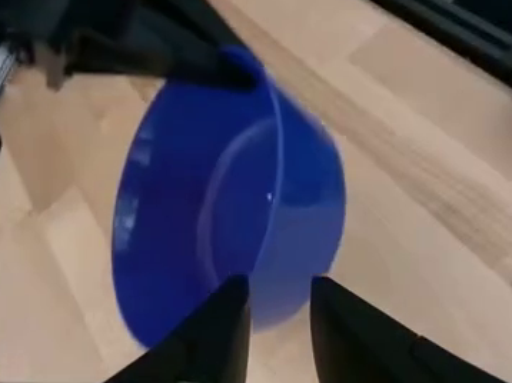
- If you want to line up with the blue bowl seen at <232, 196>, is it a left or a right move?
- left
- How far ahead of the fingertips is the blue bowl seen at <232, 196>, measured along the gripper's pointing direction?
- 109 millimeters
